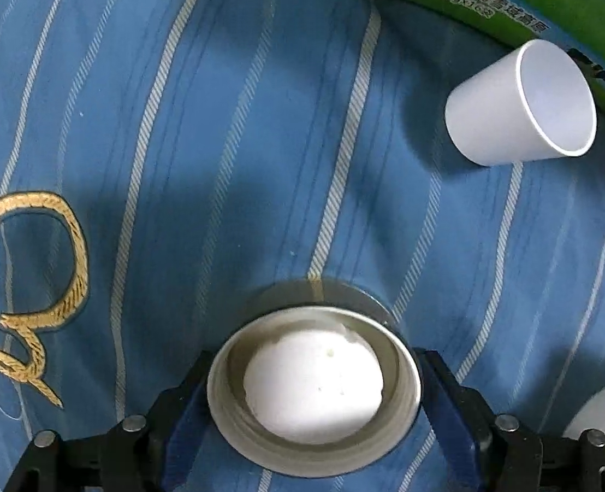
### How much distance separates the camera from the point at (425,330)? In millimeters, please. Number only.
109

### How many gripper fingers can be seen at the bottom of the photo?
Two gripper fingers can be seen.

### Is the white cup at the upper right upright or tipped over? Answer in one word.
Tipped

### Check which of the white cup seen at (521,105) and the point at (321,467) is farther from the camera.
point at (321,467)

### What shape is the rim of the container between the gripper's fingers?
The rim is round.

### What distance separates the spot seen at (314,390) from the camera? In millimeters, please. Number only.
95

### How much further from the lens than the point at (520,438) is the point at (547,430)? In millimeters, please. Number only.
56

